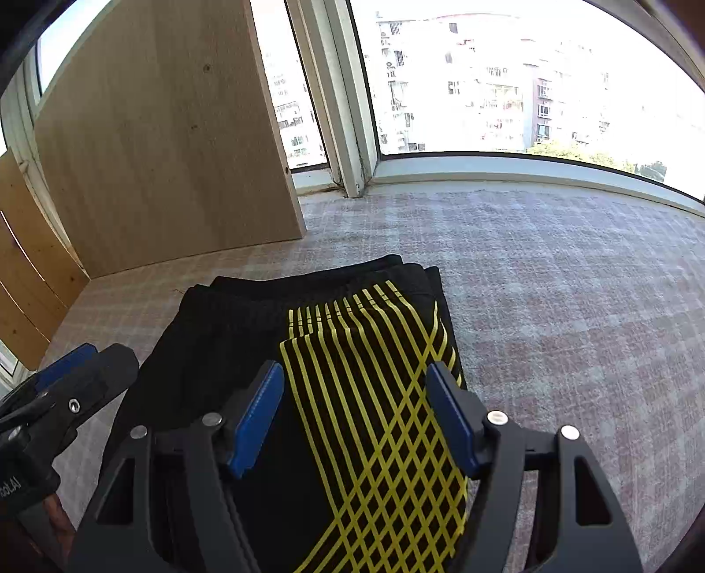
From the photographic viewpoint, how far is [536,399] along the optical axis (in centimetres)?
14.1

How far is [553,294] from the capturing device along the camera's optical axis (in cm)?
19.3

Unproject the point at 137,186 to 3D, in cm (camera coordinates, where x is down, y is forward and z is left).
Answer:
(-14.6, 25.9, 29.3)

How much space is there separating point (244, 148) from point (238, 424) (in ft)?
0.835

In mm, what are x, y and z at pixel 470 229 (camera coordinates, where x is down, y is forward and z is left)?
(-72, 278, -130)

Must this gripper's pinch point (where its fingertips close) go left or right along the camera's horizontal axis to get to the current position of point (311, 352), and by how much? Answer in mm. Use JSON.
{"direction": "left", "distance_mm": 27}

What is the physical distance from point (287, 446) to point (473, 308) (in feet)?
0.558

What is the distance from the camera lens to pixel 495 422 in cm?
7.0

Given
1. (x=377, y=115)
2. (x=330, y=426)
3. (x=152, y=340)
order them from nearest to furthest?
(x=330, y=426), (x=152, y=340), (x=377, y=115)

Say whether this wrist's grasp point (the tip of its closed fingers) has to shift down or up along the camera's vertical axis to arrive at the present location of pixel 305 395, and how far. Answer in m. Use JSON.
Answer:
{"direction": "down", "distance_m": 0.021}

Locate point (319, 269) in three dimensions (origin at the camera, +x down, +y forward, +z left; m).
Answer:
(-0.026, 0.280, 0.035)

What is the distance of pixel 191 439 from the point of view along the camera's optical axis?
0.061 meters

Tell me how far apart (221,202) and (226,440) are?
0.904 ft

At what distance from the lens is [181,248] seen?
1.044 feet

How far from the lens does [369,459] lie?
4.70 inches

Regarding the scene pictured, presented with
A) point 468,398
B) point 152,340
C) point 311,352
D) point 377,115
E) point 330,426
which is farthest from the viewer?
point 377,115

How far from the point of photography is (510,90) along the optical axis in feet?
0.790

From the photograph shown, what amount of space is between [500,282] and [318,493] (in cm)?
21.4

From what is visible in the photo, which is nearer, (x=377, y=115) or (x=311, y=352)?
(x=311, y=352)

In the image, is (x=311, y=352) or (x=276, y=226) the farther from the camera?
(x=276, y=226)

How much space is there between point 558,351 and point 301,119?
1.348ft

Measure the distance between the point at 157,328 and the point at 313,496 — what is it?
0.277 meters

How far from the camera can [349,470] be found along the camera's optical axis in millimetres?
118

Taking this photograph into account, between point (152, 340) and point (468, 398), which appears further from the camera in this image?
point (152, 340)

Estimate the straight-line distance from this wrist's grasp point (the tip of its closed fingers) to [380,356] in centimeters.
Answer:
2.7

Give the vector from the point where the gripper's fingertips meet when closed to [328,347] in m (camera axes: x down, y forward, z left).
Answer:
(-0.004, 0.032, 0.016)

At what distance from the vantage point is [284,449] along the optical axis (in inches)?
5.14
